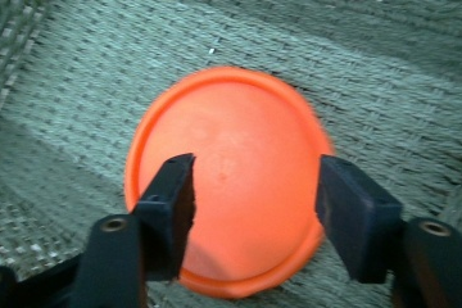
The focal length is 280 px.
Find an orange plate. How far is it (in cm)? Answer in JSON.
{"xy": [231, 116], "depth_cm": 19.0}
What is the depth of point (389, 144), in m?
0.175
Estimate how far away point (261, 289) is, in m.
0.168
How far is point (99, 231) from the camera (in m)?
0.065
